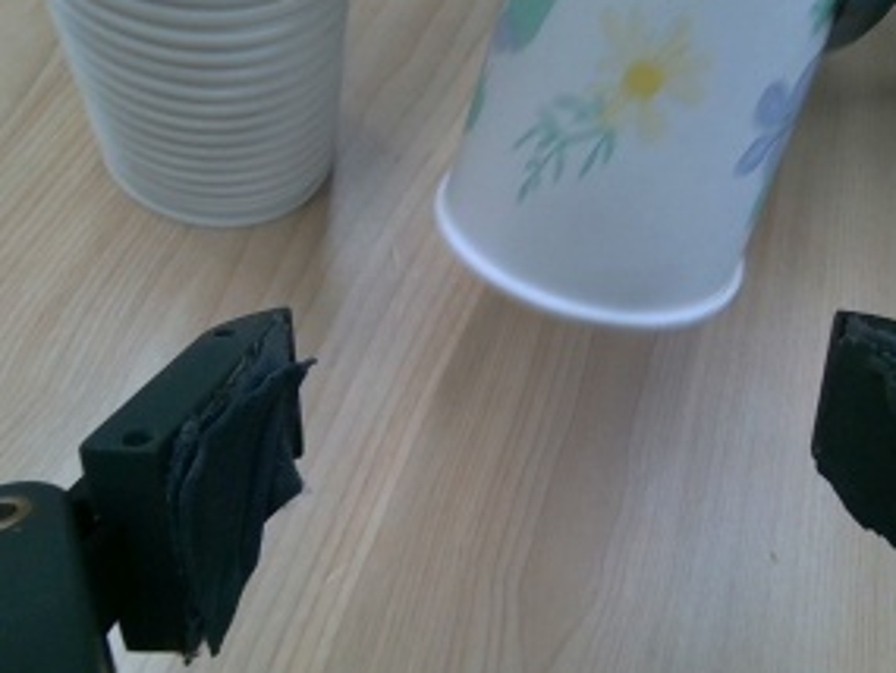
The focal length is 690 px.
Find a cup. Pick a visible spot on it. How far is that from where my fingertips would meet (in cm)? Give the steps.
Where the fingertips would meet: at (548, 385), depth ~ 11.4 cm
Cup: at (655, 55), depth ~ 10.8 cm
Ahead = object depth - fingertip depth = 10.8 - 11.4 = -0.6 cm
Right of the fingertips ~ 1.7 cm
Down from the fingertips ~ -5.3 cm
Total distance = sqrt(ahead**2 + right**2 + down**2) = sqrt((-0.6)**2 + 1.7**2 + (-5.3)**2) = 5.6 cm
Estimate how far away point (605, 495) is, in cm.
20.2
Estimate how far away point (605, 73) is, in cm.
11.2
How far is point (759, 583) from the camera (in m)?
0.202
